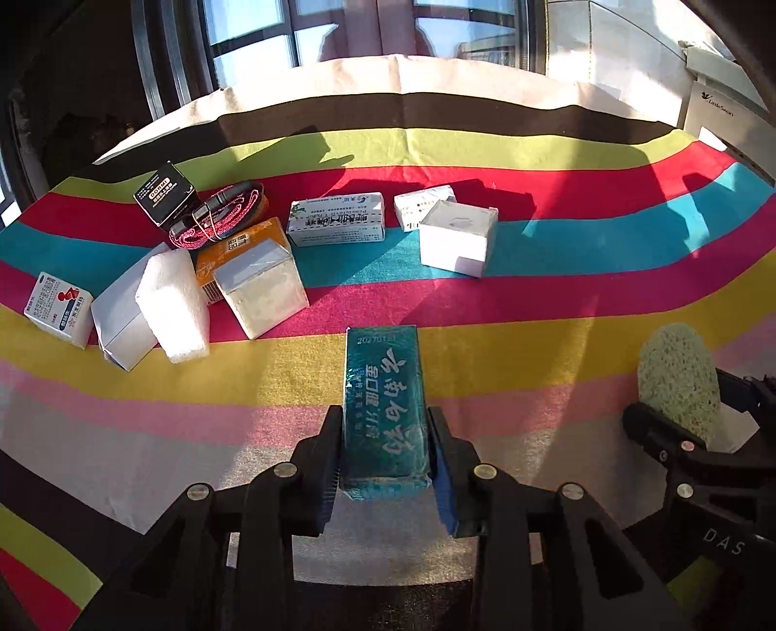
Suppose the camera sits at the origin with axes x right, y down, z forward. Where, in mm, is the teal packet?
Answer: [0, 26, 104]
